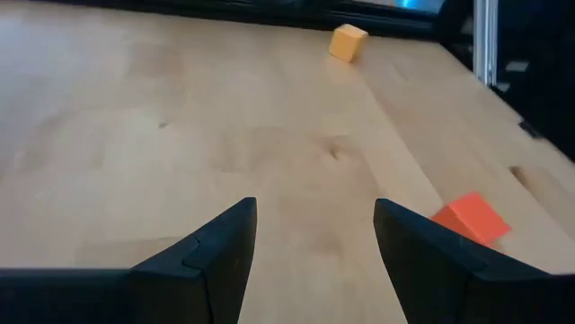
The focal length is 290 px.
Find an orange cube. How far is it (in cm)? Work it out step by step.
Pixel: (347, 42)
Edge pixels: (340, 59), (353, 26)
Apparent size = sqrt((353 - 340)**2 + (59 - 26)**2) = 35 px
Actual size ~ 3.9 cm
Distance from the camera = focal length * actual size / apparent size = 290 * 3.9 / 35 = 32.3 cm
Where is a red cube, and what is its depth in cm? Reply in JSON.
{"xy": [472, 219], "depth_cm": 17.3}
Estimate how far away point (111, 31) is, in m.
0.289
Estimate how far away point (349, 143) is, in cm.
24.4
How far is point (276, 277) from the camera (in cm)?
15.7
